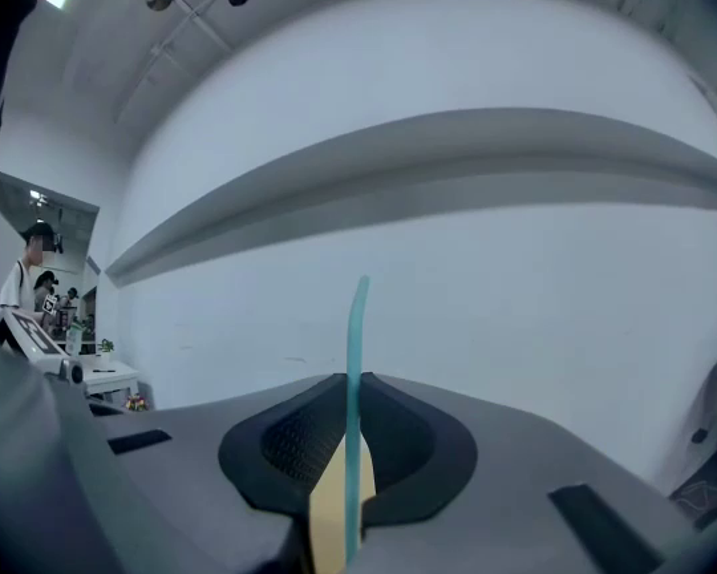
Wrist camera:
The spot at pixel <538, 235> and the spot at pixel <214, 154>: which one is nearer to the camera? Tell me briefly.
The spot at pixel <538, 235>, I think.
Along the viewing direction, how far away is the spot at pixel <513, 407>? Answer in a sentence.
The camera is 0.353 m from the spot at pixel <513, 407>.
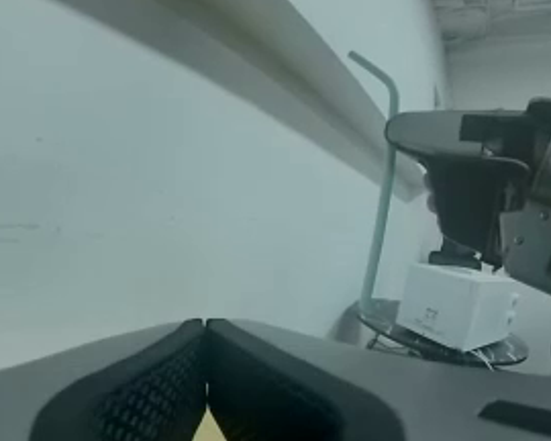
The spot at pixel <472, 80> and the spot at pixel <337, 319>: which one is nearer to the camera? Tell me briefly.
The spot at pixel <337, 319>, I think.
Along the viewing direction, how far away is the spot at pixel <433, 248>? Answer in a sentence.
The camera is 3.055 m from the spot at pixel <433, 248>.
